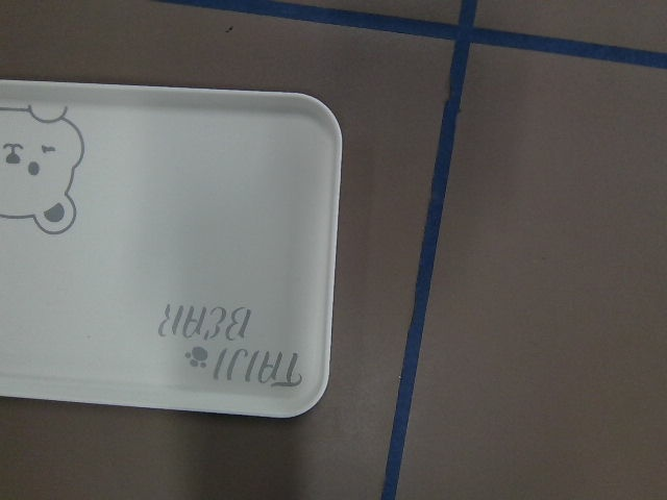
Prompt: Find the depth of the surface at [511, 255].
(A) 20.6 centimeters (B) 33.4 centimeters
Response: (B)

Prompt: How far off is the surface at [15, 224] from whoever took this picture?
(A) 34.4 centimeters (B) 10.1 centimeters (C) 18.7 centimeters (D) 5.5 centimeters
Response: (A)

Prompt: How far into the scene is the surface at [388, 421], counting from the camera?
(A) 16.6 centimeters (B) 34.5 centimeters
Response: (B)

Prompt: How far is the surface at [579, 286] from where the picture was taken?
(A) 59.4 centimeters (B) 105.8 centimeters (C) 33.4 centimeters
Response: (C)

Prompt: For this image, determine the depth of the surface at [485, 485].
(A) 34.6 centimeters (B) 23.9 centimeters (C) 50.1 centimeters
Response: (A)

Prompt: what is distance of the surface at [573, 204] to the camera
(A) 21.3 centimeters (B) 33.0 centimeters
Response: (B)

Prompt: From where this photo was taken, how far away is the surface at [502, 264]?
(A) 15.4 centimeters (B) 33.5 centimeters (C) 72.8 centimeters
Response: (B)

